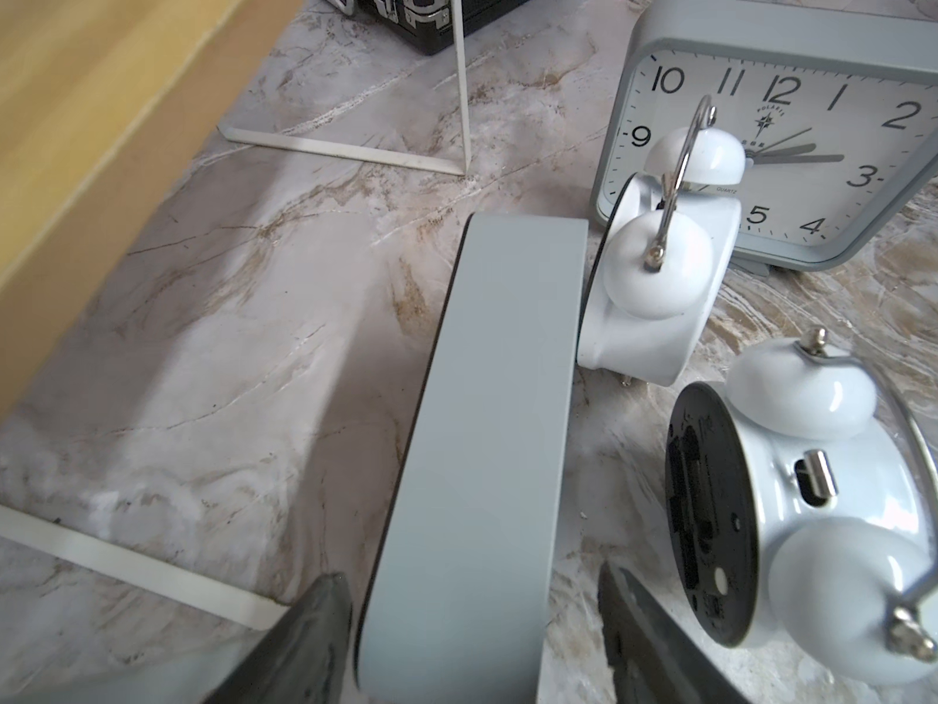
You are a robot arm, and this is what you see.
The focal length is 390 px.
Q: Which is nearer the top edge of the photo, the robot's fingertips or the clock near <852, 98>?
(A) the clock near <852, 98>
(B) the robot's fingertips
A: (A) the clock near <852, 98>
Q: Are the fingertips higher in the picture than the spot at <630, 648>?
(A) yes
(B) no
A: (A) yes
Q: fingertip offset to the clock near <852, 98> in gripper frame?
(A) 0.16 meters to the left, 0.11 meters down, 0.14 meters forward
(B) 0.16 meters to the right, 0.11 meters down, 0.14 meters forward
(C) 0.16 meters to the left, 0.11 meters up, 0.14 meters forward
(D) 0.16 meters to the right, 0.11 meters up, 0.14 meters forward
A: (D) 0.16 meters to the right, 0.11 meters up, 0.14 meters forward
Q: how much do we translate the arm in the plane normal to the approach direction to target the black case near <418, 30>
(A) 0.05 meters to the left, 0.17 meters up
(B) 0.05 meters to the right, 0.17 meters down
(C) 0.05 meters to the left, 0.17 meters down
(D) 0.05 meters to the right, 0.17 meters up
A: (A) 0.05 meters to the left, 0.17 meters up
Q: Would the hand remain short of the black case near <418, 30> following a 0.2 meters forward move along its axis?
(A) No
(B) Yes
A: (B) Yes
